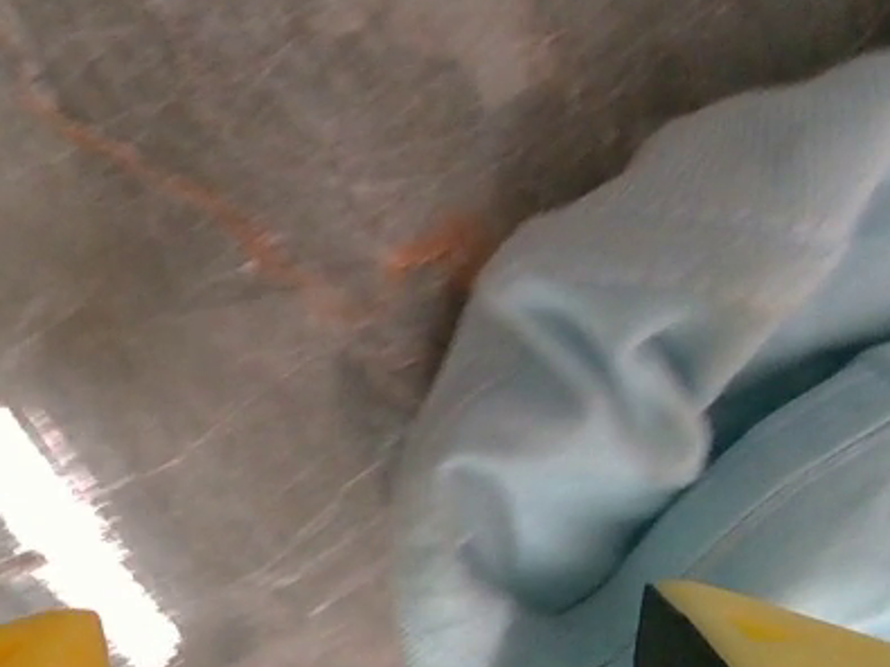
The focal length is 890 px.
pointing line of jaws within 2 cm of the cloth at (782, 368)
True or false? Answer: False.
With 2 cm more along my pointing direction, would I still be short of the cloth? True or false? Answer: True.
